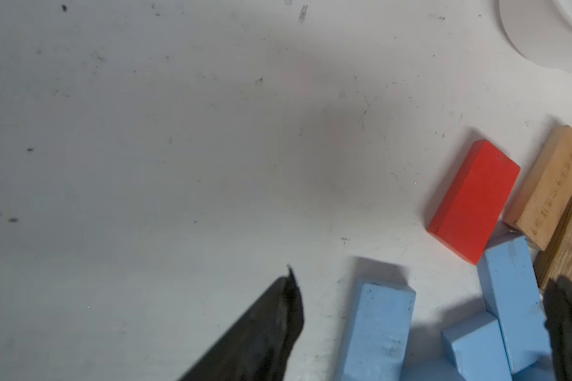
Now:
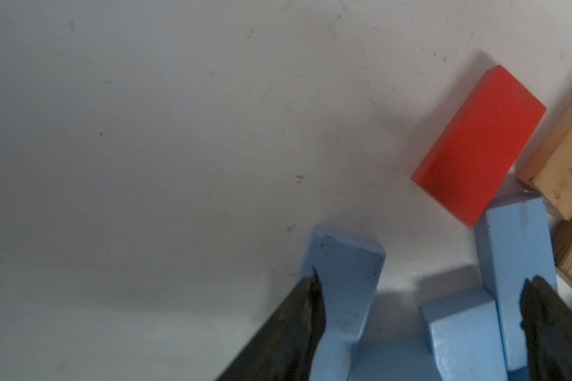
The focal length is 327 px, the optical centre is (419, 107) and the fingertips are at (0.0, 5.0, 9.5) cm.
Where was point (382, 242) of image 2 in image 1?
[410, 284]
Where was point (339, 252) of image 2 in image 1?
[380, 294]
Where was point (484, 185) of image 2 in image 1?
[481, 231]
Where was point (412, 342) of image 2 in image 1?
[438, 361]
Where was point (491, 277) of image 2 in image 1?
[492, 302]
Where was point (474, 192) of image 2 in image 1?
[474, 237]
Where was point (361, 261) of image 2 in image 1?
[397, 299]
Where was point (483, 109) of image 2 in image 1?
[475, 172]
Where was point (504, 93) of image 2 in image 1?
[489, 159]
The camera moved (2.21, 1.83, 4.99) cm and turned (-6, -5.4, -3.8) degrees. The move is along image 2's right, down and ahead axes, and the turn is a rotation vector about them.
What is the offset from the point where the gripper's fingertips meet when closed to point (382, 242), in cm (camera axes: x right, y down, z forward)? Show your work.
In image 1: (410, 284)
Lens distortion: small
With the camera's turn undone = (410, 284) rotated by (6, 5.4, 3.8) degrees = (430, 242)
Parallax in x = 430 - 382 = 48 px
Pixels from centre = 430 - 419 = 11 px
Depth = (focal length * move right - pixels from centre * move ahead) / parallax = (327 * 2.21 - 11 * 4.99) / 48 = (722.67 - 54.89) / 48 = 667.78 / 48 = 13.9 cm
Right of the camera: about -1.5 cm
Down from the camera: about 5.4 cm
From the fingertips = (right, down, depth) - fingertips = (-1.5, 5.4, 13.9) - (0.0, 5.0, 9.5) = (-1.5, 0.4, 4.4) cm
Would the fingertips close on that exact spot? no
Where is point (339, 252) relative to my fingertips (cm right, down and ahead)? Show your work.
In image 1: (380, 294)
Lens distortion: small
With the camera's turn undone = (380, 294) rotated by (6, 5.4, 3.8) degrees = (402, 248)
Parallax in x = 402 - 339 = 63 px
Pixels from centre = 402 - 419 = -17 px
Depth = (focal length * move right - pixels from centre * move ahead) / parallax = (327 * 2.21 - (-17) * 4.99) / 63 = (722.67 - (-84.83)) / 63 = 807.5 / 63 = 12.8 cm
Right of the camera: about -3.1 cm
Down from the camera: about 5.3 cm
From the fingertips = (right, down, depth) - fingertips = (-3.1, 5.3, 12.8) - (0.0, 5.0, 9.5) = (-3.1, 0.3, 3.3) cm
Would the fingertips close on that exact spot? no
